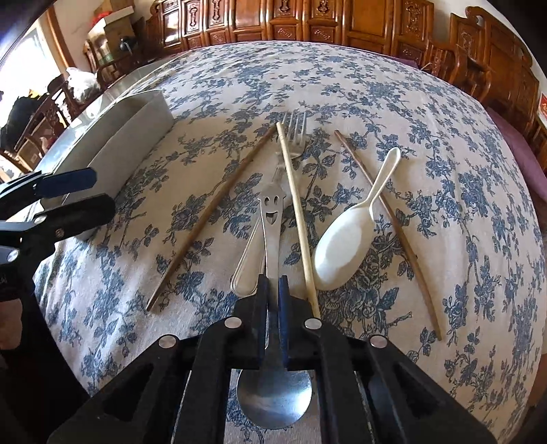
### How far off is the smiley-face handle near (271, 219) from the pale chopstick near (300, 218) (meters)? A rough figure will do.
0.02 m

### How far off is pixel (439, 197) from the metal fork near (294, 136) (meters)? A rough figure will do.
0.16 m

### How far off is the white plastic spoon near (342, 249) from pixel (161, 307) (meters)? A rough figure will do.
0.13 m

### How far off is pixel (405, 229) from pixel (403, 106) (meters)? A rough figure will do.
0.22 m

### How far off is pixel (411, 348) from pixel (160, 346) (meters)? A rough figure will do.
0.14 m

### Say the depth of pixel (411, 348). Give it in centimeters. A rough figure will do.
10 cm

